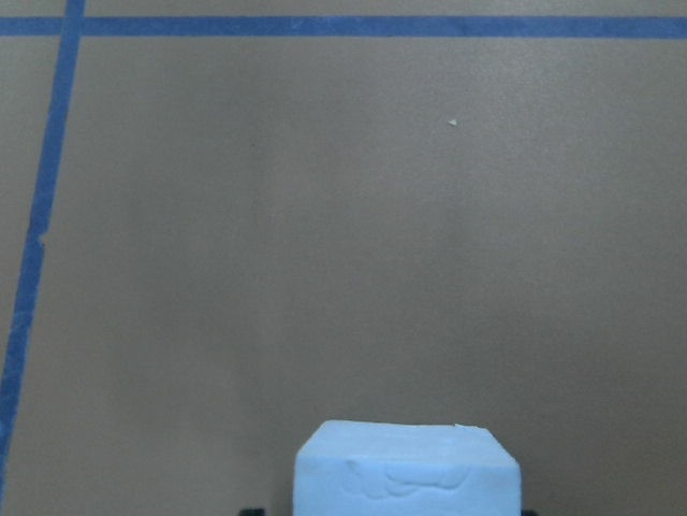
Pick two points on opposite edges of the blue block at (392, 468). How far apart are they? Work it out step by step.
Actual size ≈ 6.3 cm
Edges: (295, 468), (519, 468)
Size in pixels = 519 - 295 = 224 px
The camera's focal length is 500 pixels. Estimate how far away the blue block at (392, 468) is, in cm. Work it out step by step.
Depth = focal length · actual size / size in pixels = 500 · 6.3 / 224 = 14.1 cm
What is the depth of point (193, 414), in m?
0.20
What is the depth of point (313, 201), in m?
0.21
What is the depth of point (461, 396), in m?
0.19
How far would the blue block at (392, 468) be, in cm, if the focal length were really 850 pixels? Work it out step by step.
Depth = focal length · actual size / size in pixels = 850 · 6.3 / 224 = 23.9 cm
